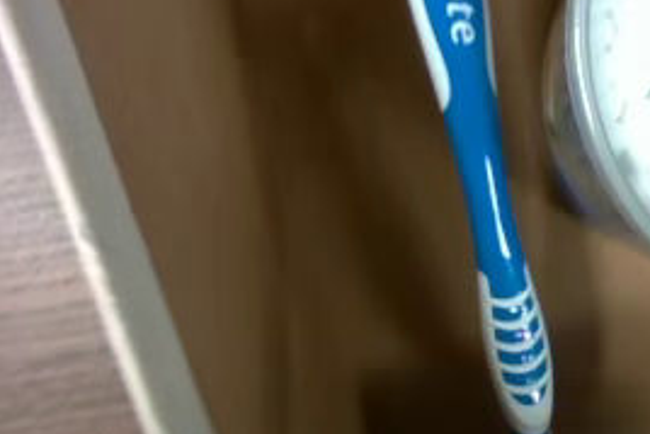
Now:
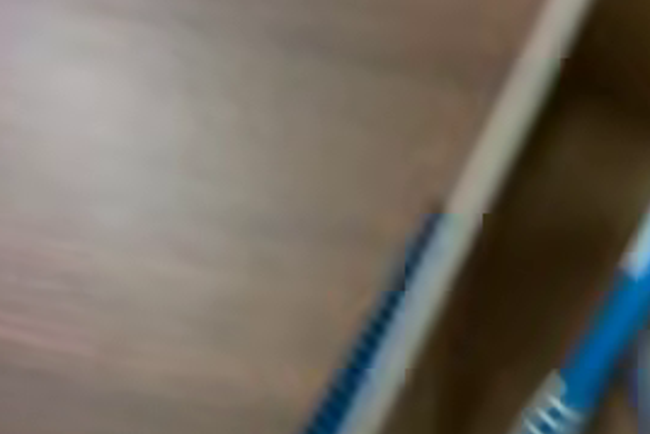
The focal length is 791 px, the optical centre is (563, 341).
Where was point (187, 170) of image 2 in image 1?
out of view
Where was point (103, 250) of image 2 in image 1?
out of view
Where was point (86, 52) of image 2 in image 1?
out of view
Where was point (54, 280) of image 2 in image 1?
out of view
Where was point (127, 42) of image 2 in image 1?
out of view
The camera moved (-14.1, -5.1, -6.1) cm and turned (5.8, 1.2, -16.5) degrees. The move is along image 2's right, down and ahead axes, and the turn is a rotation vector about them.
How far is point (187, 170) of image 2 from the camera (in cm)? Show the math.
Match in image 1: out of view, so can't triangulate
Depth ≈ 22.3 cm
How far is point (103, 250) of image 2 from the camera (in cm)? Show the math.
Match in image 1: out of view, so can't triangulate
Depth ≈ 22.3 cm
